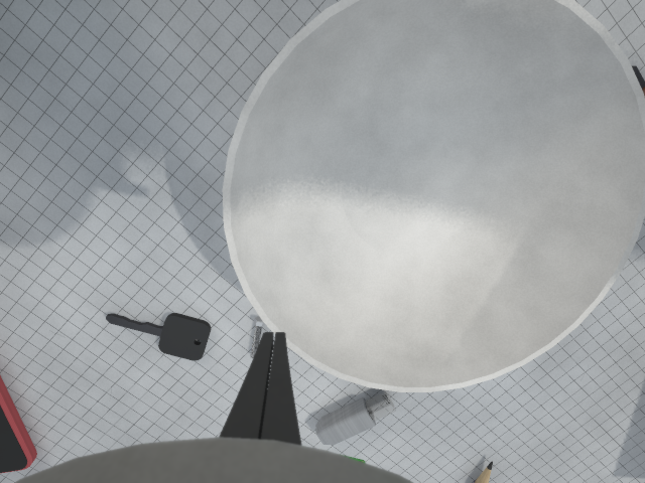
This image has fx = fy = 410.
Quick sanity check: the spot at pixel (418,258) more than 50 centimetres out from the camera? No
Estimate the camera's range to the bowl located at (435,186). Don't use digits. Twenty-two centimetres
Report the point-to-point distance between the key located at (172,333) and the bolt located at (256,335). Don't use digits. Five centimetres
